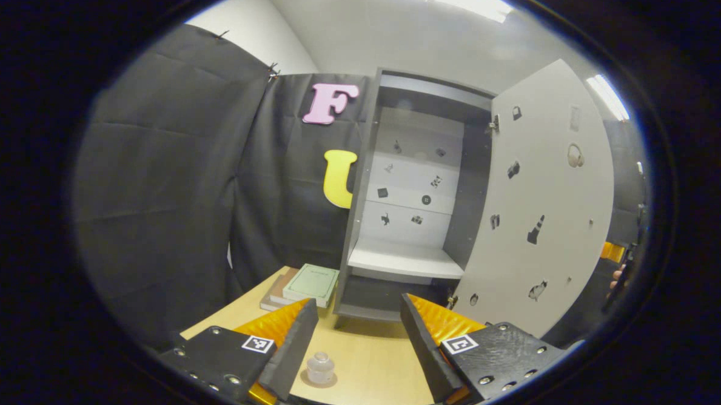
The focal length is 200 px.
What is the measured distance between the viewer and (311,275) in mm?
779

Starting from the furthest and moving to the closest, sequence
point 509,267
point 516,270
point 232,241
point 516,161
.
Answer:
1. point 232,241
2. point 516,161
3. point 509,267
4. point 516,270

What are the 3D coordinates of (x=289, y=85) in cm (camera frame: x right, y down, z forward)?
(-47.5, -89.5, 101.2)

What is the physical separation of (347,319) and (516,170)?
81.0 cm

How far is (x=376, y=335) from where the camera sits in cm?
56.2

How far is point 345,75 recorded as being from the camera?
1.011m

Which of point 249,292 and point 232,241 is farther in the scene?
point 232,241

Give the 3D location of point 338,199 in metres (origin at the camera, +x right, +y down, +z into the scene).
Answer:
(-0.112, -0.017, 0.960)

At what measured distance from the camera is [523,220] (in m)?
0.282

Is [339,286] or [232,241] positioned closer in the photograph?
[339,286]

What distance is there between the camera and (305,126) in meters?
1.006

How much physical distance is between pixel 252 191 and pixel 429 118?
999mm

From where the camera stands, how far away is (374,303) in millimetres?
600

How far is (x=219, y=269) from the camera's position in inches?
32.80

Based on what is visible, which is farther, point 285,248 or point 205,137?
point 285,248

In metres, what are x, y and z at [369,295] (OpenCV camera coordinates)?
(0.035, 0.398, 0.654)

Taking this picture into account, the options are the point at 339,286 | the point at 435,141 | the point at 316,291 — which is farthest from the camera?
the point at 435,141

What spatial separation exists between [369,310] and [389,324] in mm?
189

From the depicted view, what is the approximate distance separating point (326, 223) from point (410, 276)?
19.97 inches

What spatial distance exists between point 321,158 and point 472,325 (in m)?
1.019

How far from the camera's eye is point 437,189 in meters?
0.754

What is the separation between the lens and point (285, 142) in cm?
99.9

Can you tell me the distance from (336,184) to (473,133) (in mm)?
688
